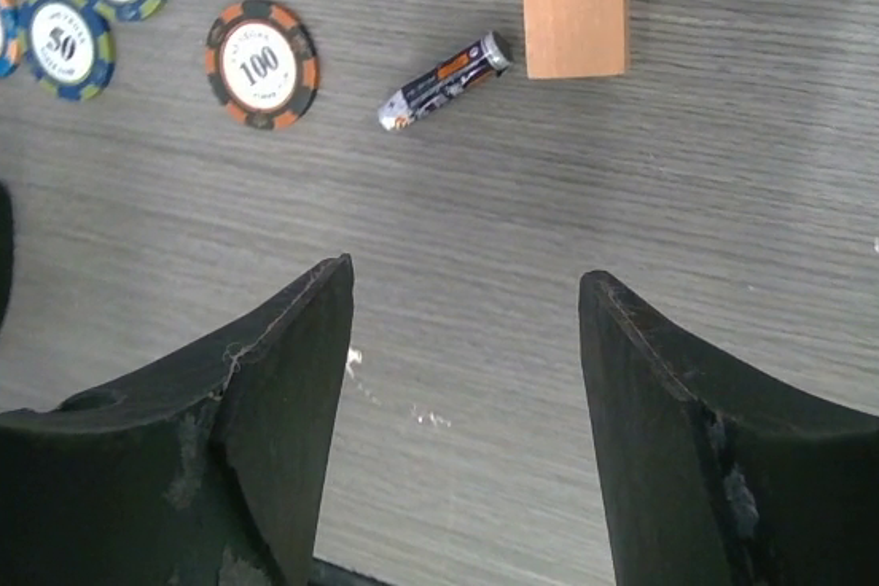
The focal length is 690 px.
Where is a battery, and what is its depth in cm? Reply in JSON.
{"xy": [480, 61], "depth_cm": 18.5}
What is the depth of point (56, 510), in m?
0.050
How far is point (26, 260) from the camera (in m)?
0.279
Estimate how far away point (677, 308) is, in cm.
19.8
